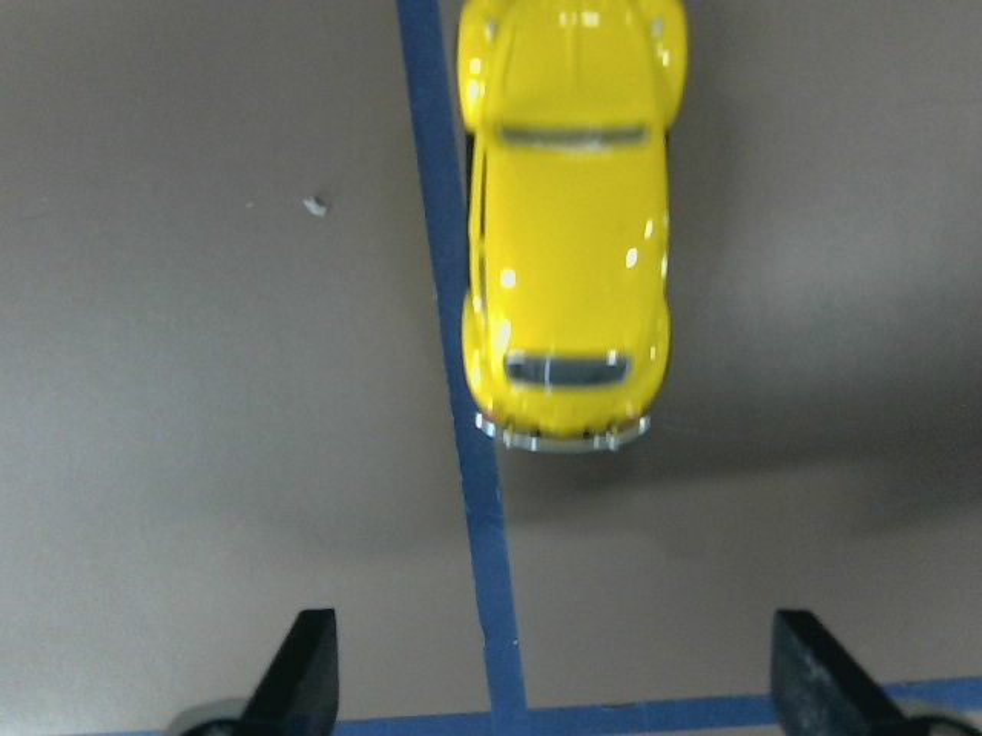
<question>Need the left-right offset of the car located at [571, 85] wrt the fingertips.</question>
<answer>0.2 cm to the right.</answer>
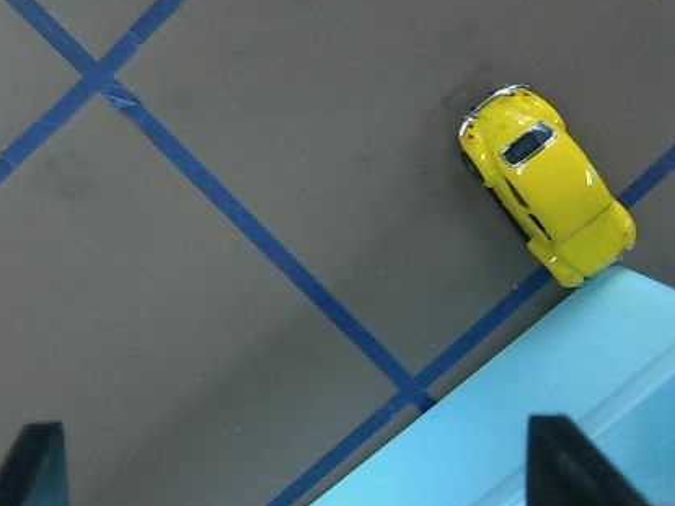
<question>Need the left-right offset of the car wrt the fingertips.</question>
<answer>11.9 cm to the right.</answer>
